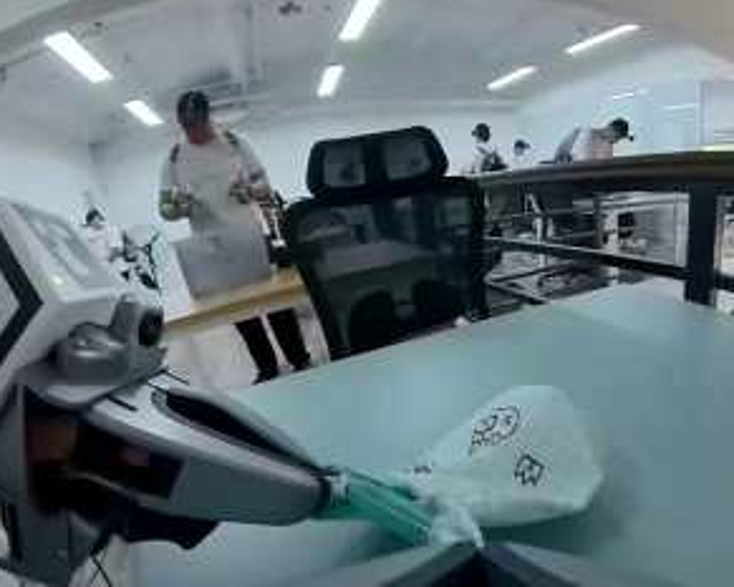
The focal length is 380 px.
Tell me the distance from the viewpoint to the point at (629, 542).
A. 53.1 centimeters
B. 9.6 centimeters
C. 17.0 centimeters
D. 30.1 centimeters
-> C. 17.0 centimeters
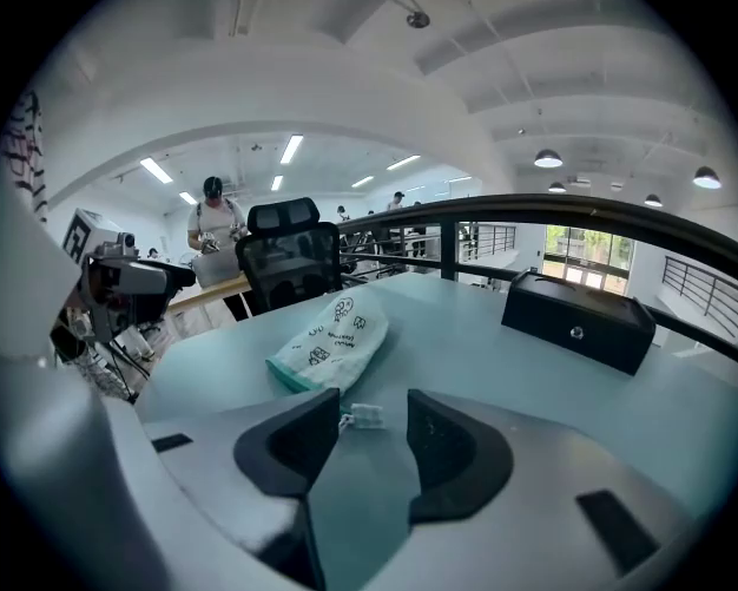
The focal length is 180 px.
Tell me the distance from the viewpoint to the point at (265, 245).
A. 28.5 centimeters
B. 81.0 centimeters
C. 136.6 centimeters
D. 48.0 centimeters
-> B. 81.0 centimeters
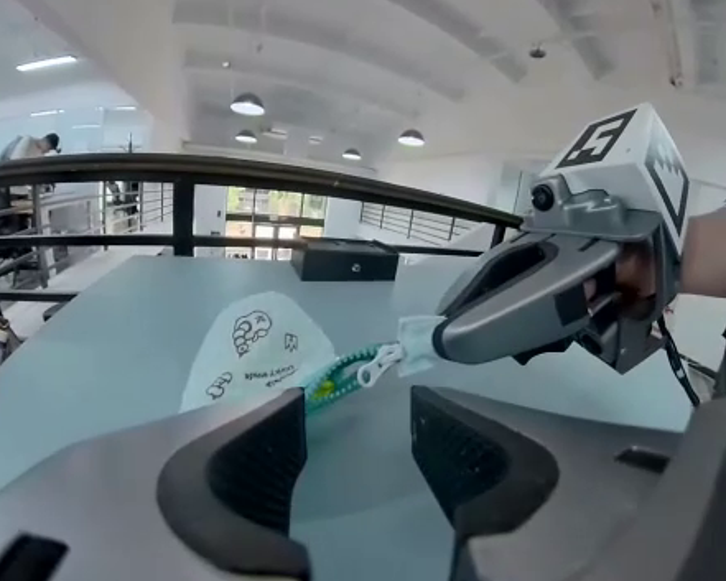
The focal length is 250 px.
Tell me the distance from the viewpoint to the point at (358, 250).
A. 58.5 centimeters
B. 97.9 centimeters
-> A. 58.5 centimeters
